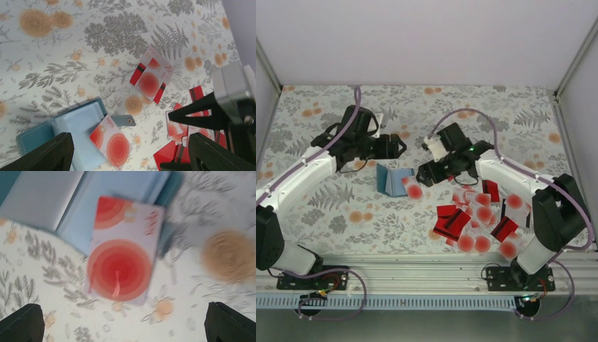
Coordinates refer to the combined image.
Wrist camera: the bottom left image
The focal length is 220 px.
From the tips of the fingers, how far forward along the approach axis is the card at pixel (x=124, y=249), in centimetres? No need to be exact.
Around 9cm to go.
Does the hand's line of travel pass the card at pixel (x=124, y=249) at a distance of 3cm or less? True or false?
true
